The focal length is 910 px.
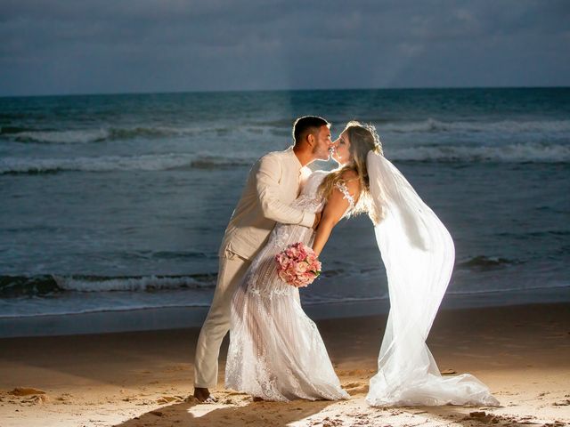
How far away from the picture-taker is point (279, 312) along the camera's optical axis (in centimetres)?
527

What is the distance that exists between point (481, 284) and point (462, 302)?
1.19 metres

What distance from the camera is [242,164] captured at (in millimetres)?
22500

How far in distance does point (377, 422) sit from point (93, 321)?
429 centimetres

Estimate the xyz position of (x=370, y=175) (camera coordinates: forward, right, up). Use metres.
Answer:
(5.23, 0.49, 0.22)

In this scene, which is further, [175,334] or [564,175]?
[564,175]

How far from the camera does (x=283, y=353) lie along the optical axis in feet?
17.2

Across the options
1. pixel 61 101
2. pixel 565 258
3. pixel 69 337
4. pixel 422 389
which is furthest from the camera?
pixel 61 101

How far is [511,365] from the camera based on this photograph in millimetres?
6324

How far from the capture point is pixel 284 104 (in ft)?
131

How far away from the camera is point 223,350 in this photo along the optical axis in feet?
23.5

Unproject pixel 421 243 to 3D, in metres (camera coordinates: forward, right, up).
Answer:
(5.30, 0.79, -0.17)

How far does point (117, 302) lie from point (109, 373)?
2.92m

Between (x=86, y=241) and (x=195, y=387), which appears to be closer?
(x=195, y=387)

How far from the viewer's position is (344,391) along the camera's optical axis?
5.34 metres

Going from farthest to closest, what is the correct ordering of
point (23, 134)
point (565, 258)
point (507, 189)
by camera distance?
point (23, 134), point (507, 189), point (565, 258)

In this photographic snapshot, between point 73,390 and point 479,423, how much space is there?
2720mm

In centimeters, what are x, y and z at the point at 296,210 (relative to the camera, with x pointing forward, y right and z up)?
(511, 6, 2)

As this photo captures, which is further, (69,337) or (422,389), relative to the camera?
(69,337)

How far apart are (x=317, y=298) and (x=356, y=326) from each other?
4.59 feet

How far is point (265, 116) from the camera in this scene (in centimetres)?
3409

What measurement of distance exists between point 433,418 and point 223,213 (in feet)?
34.6

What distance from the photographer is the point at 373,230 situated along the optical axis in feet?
42.8
